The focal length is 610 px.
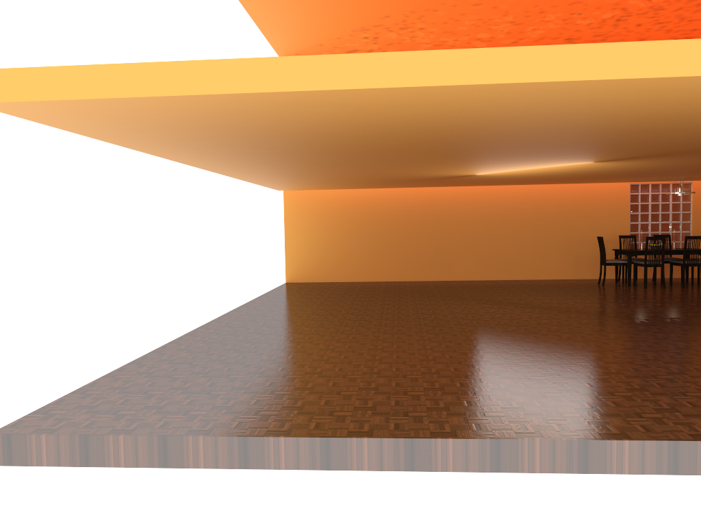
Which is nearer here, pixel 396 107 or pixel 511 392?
pixel 396 107

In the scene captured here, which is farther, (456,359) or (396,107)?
(456,359)

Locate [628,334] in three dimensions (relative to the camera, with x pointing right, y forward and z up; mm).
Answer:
(2583, 5635, -664)

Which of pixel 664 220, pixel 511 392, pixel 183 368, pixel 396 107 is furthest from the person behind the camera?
pixel 664 220

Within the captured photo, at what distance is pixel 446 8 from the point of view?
886cm

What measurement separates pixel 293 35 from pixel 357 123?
6.75 m

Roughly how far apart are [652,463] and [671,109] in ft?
6.76

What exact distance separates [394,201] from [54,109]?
8.38 m

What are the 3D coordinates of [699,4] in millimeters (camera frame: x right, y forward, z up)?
(5120, 8894, 3786)

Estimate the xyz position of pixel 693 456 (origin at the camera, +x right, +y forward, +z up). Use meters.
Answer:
(1.64, 2.90, -0.93)

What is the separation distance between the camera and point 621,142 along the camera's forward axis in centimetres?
514

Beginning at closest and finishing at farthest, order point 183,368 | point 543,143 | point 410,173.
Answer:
point 183,368 < point 543,143 < point 410,173

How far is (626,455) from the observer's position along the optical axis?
115 inches

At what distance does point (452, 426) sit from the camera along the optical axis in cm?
318

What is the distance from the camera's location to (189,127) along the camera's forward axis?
3953mm

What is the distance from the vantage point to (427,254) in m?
11.3

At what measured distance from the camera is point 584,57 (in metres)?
2.83

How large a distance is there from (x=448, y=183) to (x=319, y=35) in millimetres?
3241

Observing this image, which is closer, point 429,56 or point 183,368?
point 429,56

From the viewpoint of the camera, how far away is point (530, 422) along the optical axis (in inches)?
127

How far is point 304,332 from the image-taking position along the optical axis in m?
6.08

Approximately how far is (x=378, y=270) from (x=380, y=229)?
2.52 feet

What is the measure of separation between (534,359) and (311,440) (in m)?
2.31
